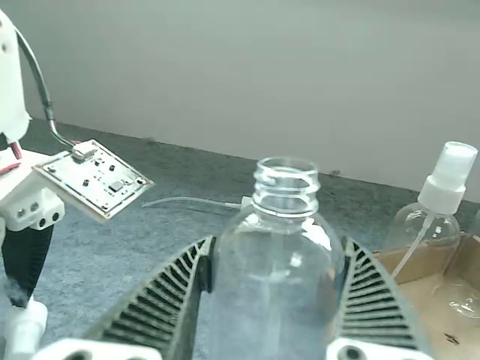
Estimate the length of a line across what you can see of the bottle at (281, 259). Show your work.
Real size ~ 4.4 cm
Endpoints: (213, 257), (343, 262)
Size in the image = sqrt((343 - 213)**2 + (262 - 257)**2) = 130 px
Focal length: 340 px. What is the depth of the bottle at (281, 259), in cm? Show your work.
Depth = focal length * real size / size in the image = 340 * 4.4 / 130 = 11.5 cm
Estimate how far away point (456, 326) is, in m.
0.259
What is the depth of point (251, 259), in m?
0.108
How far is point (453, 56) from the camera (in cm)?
36.6
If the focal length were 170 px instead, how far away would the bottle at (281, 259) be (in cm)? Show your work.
Depth = focal length * real size / size in the image = 170 * 4.4 / 130 = 5.8 cm
